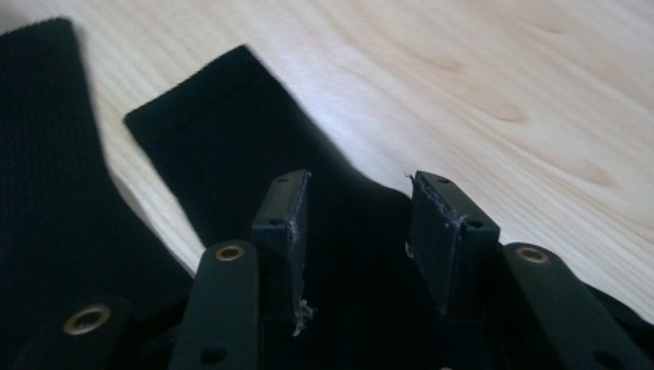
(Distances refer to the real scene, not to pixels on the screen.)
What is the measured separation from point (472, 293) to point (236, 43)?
16.7 cm

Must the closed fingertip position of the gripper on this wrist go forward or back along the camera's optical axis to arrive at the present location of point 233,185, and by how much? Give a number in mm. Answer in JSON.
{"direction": "forward", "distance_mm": 37}

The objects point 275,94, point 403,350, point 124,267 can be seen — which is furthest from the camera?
point 275,94

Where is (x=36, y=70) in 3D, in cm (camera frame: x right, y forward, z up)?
(-14.5, 16.7, 5.7)

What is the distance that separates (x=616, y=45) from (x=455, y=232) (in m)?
0.200

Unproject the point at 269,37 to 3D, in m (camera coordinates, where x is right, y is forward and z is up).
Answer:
(-0.031, 0.183, 0.080)

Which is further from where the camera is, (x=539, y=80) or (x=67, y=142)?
(x=539, y=80)

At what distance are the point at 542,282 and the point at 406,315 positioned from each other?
0.066m

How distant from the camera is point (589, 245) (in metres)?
0.151

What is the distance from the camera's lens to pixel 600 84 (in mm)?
180

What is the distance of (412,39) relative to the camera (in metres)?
0.186

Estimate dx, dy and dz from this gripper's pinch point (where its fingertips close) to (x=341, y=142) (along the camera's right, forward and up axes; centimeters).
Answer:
(-0.1, 5.1, 2.7)

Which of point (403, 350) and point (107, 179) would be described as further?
point (107, 179)

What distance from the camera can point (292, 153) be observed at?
16.0cm

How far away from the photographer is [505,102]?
0.175m

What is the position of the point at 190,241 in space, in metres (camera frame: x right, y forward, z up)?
(-0.059, 0.145, -0.025)

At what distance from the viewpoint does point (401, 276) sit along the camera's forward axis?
125 mm

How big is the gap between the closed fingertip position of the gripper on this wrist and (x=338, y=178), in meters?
0.039

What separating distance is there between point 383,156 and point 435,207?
81 mm

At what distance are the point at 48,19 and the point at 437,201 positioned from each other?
8.82 inches

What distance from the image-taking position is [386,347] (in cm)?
11.3

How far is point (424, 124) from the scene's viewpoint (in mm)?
169

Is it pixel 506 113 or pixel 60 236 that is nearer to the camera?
pixel 60 236

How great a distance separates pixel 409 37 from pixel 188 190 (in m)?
0.142

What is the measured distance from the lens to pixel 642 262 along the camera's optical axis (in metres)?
0.149

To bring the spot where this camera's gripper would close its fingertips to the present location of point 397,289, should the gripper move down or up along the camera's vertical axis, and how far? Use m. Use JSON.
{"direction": "down", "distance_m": 0.031}

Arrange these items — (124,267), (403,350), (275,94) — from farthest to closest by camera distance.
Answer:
(275,94) > (124,267) > (403,350)
